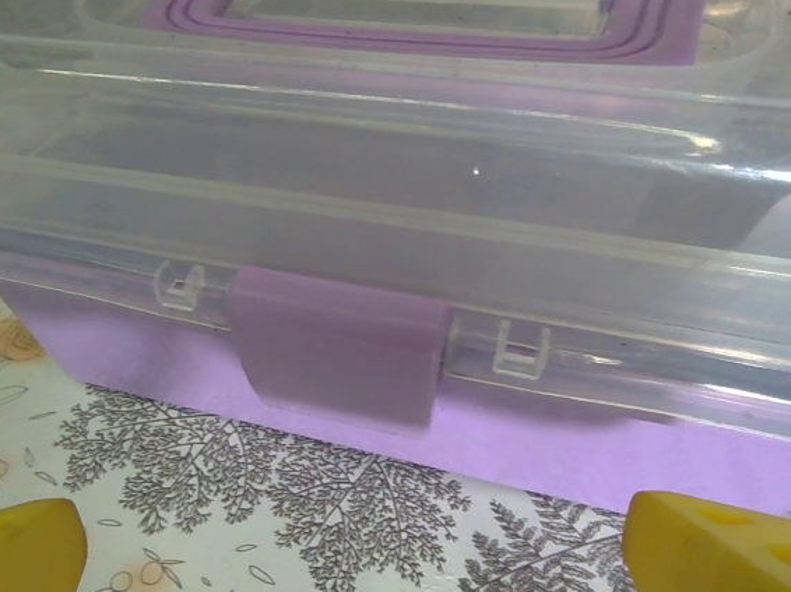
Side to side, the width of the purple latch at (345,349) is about 4.7 cm.
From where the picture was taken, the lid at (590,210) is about 10.0 cm away.
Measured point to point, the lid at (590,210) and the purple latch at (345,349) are 5.6 cm apart.
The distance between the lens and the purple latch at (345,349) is 11.9 cm.
